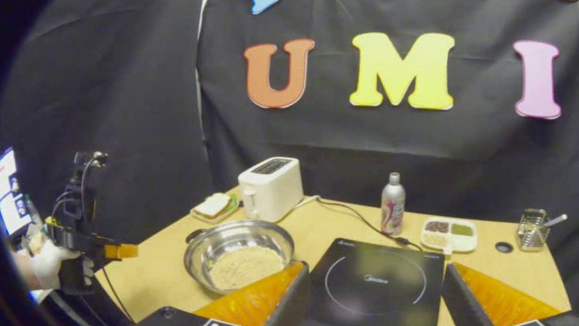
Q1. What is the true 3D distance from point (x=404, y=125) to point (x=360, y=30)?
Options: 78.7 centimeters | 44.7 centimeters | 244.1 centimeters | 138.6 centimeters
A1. 44.7 centimeters

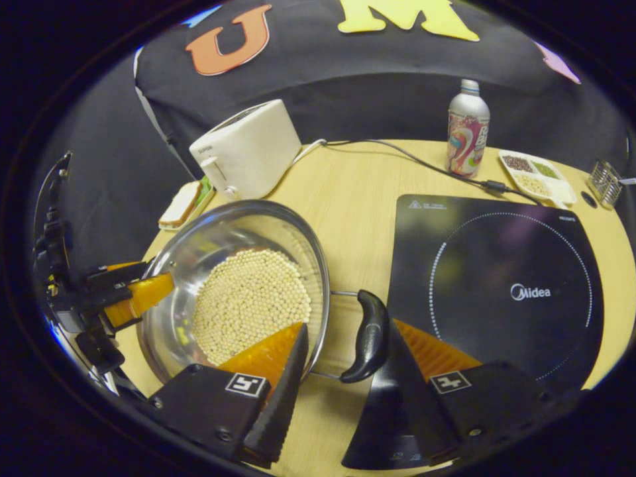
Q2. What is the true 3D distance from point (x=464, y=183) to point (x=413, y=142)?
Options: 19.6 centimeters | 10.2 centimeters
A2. 19.6 centimeters

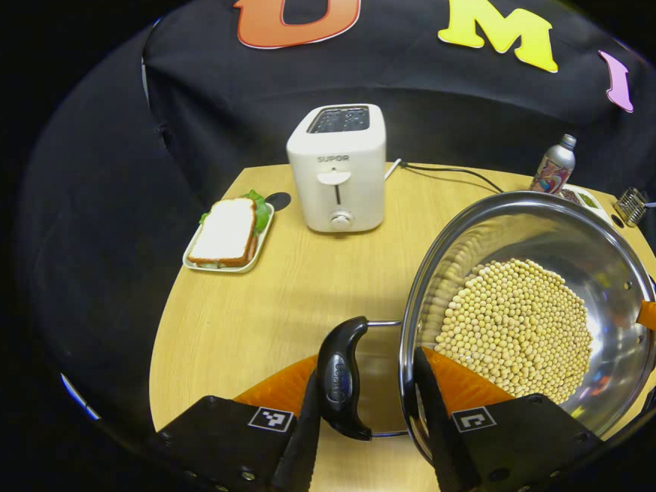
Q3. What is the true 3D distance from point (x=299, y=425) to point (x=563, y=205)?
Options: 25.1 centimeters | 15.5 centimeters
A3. 25.1 centimeters

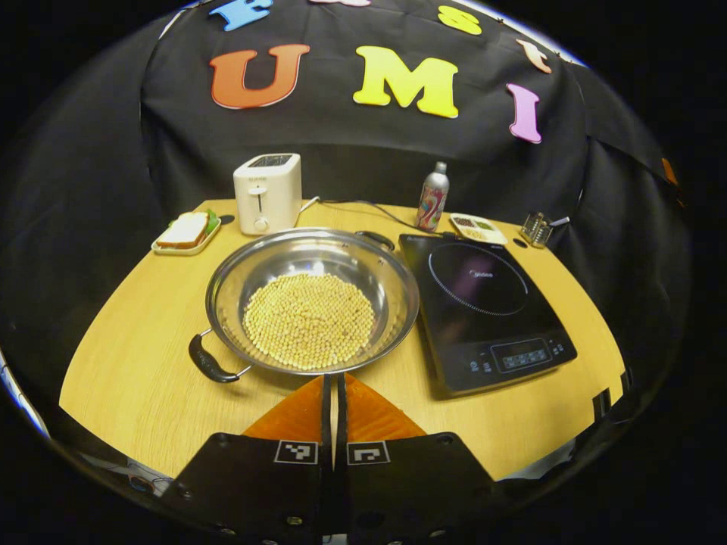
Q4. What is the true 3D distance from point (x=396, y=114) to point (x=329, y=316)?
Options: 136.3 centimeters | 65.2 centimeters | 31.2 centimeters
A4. 65.2 centimeters

